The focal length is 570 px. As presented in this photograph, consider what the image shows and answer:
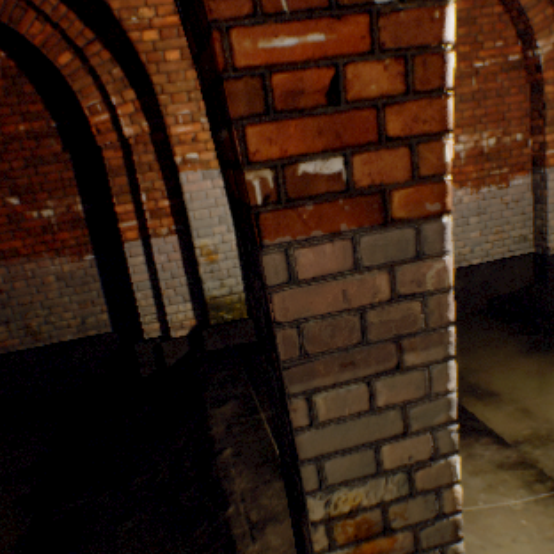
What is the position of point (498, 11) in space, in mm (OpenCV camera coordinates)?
(2561, -3064, 6586)

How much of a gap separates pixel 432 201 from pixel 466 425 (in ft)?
11.6

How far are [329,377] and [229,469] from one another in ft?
8.40

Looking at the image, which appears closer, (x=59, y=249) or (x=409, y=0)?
(x=409, y=0)

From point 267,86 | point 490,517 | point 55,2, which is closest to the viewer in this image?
point 267,86

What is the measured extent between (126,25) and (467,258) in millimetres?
4720

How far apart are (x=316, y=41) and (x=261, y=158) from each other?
26cm

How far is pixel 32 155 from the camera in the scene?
6173mm

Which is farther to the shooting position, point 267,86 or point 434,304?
point 434,304

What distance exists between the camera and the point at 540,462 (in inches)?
158

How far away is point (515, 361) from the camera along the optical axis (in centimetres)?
565

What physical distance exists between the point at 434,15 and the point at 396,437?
1.00m

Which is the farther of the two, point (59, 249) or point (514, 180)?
point (514, 180)

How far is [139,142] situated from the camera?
224 inches

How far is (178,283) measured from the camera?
605 centimetres

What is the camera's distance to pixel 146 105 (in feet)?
18.3

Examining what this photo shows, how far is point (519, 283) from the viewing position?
7286 millimetres

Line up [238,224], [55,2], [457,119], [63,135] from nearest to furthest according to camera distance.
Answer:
[238,224] < [55,2] < [63,135] < [457,119]

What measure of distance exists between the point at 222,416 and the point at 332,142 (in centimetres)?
352

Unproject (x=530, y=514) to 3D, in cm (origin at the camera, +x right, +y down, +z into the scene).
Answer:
(151, 142, 333)

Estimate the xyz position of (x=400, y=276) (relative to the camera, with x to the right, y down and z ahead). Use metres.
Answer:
(0.30, 0.00, 1.35)

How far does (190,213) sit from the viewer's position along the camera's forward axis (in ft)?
18.6

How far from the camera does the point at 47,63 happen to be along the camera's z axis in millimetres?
6022
